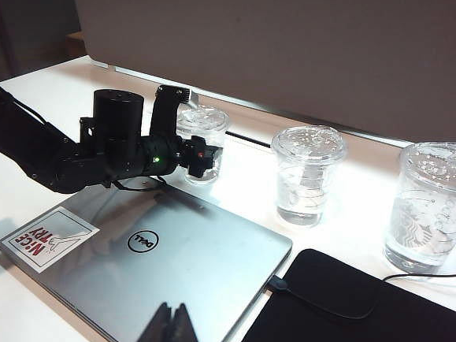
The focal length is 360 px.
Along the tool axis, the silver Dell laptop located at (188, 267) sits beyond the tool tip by 9.8 inches.
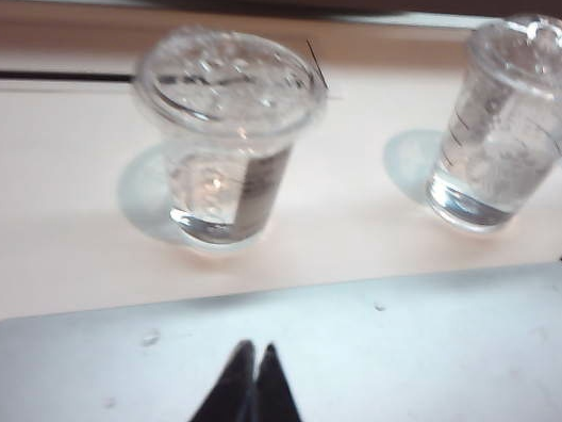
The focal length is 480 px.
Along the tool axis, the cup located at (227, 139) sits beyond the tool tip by 5.3 inches.
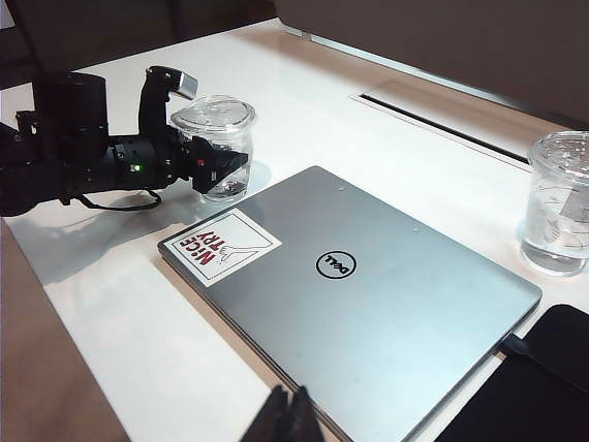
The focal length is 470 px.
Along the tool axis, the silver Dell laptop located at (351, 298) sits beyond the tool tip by 10.6 inches.
